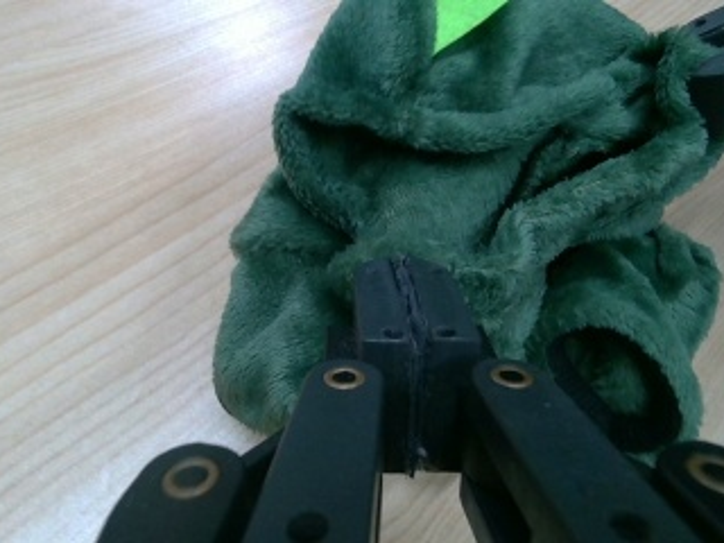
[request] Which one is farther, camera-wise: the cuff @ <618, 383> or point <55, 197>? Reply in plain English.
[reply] My answer is point <55, 197>.
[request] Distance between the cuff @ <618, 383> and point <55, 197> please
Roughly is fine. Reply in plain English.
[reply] ~20cm
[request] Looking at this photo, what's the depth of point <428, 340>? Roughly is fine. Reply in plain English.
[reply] Around 8cm.
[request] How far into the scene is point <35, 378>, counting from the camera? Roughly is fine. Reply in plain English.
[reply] The camera is 15cm from point <35, 378>.
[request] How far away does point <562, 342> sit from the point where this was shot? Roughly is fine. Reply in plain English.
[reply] It's about 15cm away.
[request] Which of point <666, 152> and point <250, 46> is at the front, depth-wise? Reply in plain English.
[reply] Point <666, 152> is closest.
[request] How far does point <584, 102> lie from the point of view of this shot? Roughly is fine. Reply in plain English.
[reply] Roughly 14cm.
